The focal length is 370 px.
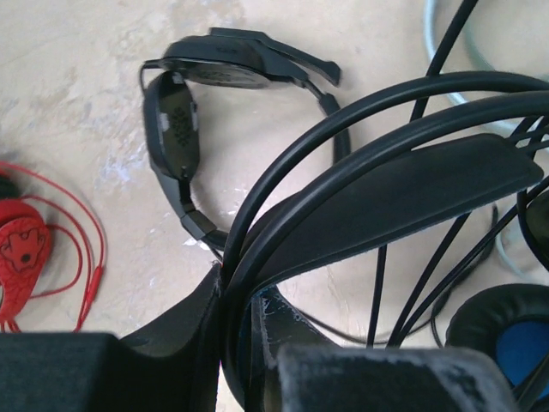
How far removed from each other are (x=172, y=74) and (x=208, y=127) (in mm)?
61

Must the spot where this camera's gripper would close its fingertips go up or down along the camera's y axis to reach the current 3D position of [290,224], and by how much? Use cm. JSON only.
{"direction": "up", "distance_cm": 2.1}

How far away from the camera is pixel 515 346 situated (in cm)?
18.8

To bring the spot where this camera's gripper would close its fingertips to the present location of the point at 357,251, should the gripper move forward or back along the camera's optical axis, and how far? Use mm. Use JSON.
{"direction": "back", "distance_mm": 44}

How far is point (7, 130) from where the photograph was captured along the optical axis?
0.404 metres

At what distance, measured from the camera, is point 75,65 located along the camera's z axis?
1.250 ft

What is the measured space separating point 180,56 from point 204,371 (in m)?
0.245

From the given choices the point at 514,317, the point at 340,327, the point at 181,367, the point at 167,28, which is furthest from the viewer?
the point at 167,28

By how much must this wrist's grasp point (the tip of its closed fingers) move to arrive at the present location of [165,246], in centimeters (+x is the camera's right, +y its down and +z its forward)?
(-9.6, 1.4, 21.3)

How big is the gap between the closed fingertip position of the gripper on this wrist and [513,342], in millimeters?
147

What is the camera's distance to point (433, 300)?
1.000ft

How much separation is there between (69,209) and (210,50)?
0.781 feet

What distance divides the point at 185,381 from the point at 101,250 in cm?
34.7

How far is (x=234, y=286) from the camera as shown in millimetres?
107

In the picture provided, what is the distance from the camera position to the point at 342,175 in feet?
0.323

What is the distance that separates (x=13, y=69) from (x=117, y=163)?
0.568ft

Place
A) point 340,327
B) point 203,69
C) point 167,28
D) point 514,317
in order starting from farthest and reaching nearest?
point 167,28 → point 340,327 → point 203,69 → point 514,317

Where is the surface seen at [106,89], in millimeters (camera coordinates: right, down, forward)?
(-172, -119, 372)

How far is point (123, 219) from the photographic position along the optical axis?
371 millimetres

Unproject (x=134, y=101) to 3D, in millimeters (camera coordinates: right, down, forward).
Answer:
(-141, -104, 365)

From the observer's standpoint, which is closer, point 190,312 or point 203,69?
point 190,312

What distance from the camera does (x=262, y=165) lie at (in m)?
0.336

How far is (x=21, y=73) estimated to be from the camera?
1.304ft

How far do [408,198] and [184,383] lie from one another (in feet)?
0.252

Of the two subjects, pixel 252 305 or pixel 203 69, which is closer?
pixel 252 305

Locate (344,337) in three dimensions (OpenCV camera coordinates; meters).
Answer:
(0.060, 0.114, 0.319)

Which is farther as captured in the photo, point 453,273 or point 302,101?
point 302,101
